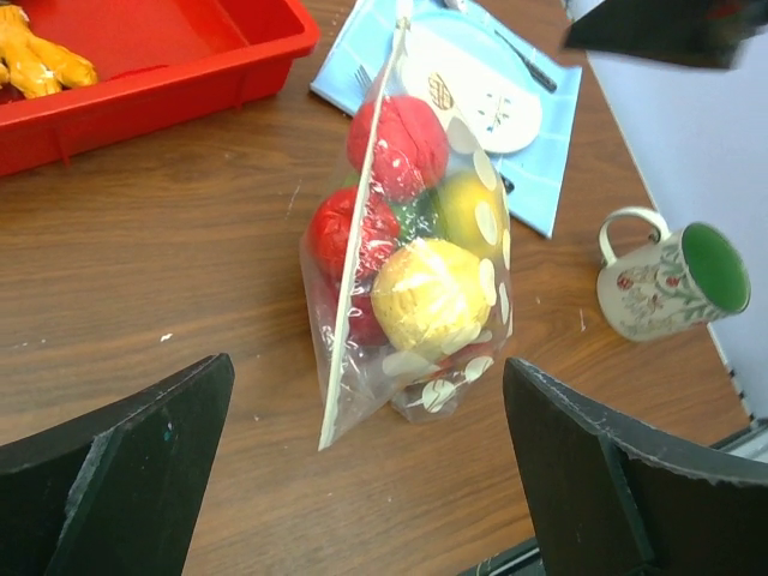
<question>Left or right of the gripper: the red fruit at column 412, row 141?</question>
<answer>right</answer>
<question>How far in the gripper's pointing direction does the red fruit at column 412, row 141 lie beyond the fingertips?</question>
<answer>18.1 cm</answer>
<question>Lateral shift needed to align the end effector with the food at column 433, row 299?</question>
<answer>right by 3.3 cm</answer>
